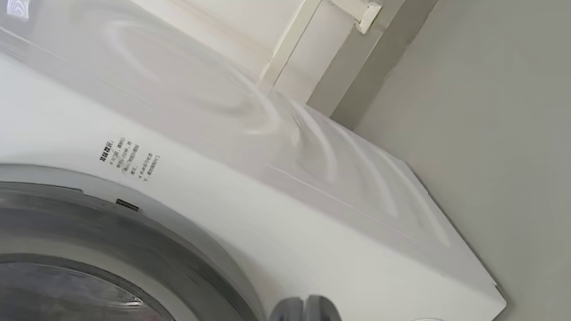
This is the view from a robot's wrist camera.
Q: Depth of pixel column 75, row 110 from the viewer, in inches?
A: 15.8 inches
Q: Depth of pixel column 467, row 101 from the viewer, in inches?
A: 33.9 inches
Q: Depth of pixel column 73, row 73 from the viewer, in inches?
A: 16.2 inches
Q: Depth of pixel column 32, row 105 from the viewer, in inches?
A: 15.4 inches
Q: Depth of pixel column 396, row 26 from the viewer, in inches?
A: 44.4 inches
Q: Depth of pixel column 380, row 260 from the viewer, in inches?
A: 19.6 inches
